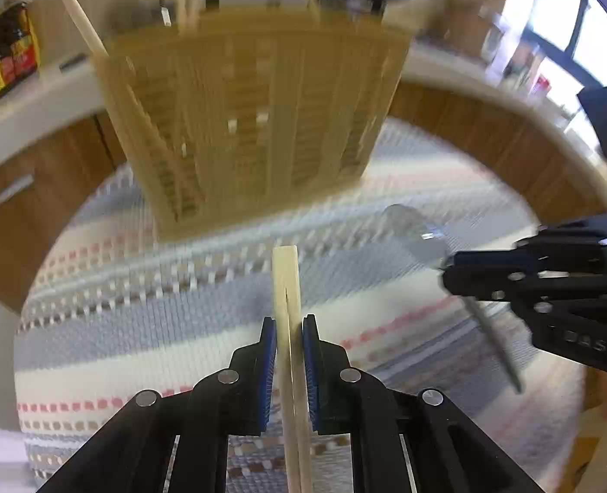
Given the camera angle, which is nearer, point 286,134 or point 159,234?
point 286,134

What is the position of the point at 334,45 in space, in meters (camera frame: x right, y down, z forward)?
(0.017, -0.104, 0.107)

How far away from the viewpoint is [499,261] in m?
0.117

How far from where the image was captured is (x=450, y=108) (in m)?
0.436

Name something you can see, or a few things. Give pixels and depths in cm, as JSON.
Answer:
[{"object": "striped woven cloth", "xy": [161, 310], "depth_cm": 15.1}, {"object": "tan slatted utensil holder", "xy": [247, 116], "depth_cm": 12.6}, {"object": "spoon", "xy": [412, 228], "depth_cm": 15.3}]

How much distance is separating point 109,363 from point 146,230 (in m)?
0.106

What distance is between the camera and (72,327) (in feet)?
0.429

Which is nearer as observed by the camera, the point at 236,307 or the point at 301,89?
the point at 301,89

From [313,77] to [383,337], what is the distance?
161 mm

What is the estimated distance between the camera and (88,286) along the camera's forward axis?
150mm

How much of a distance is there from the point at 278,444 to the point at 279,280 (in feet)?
0.309

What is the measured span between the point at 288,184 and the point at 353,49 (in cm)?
10.4

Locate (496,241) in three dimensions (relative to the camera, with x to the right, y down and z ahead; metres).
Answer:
(0.203, -0.008, 0.225)

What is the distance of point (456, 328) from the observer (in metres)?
0.169

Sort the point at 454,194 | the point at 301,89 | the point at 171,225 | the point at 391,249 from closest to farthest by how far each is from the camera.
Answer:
the point at 301,89, the point at 171,225, the point at 391,249, the point at 454,194

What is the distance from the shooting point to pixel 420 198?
0.779ft

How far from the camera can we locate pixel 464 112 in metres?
0.459

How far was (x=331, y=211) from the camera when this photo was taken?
0.213m
